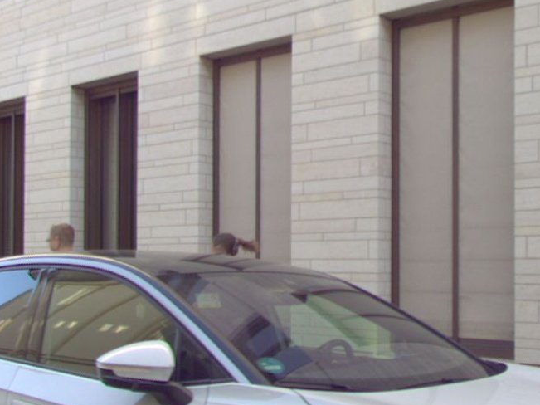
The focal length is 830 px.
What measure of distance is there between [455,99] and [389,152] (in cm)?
77

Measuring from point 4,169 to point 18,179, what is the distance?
628 millimetres

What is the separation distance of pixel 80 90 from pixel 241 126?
112 inches

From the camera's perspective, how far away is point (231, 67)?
916 cm

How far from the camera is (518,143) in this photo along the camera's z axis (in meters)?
6.84

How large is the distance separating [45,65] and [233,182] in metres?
3.65

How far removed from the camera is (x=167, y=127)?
947 centimetres

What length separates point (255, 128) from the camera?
8902 millimetres

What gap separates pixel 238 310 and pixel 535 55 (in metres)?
4.46

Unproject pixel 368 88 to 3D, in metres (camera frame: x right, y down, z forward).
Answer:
(0.92, -1.01, 7.59)

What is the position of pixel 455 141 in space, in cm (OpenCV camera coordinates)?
(164, -52, 722)

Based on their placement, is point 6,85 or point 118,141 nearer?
point 118,141

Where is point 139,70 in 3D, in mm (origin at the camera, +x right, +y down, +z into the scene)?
(-1497, -1484, 9831)

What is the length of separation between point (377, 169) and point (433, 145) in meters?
0.54

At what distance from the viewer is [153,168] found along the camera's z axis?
31.5 feet

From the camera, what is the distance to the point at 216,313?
3007 millimetres

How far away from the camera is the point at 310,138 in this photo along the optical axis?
8046 millimetres

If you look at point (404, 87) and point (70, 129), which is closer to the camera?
point (404, 87)

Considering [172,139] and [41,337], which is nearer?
[41,337]

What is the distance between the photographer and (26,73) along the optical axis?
1147 centimetres

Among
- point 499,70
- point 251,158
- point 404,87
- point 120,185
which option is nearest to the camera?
point 499,70

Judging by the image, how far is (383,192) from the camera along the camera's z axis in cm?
751

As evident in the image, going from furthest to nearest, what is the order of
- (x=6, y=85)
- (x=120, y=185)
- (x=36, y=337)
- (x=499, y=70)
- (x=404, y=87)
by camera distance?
(x=6, y=85)
(x=120, y=185)
(x=404, y=87)
(x=499, y=70)
(x=36, y=337)
